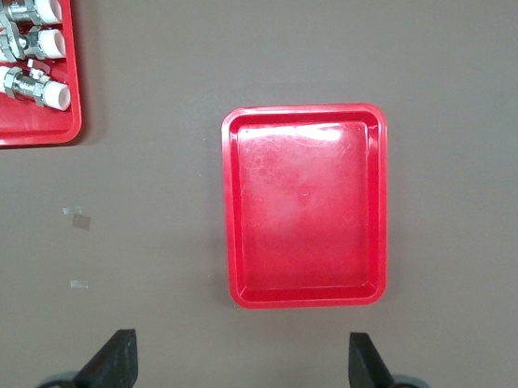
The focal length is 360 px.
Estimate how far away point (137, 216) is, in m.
0.621
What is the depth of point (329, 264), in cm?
63.0
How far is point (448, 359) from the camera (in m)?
0.651
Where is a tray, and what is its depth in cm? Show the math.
Position in the image: (306, 165)
Endpoints: (303, 106), (310, 306)
Size in the image = sqrt((310 - 303)^2 + (306 - 106)^2) = 200 px
Physical size ≈ 32.9 cm
Distance = focal length * physical size / size in the image = 360 * 32.9 / 200 = 59.2 cm
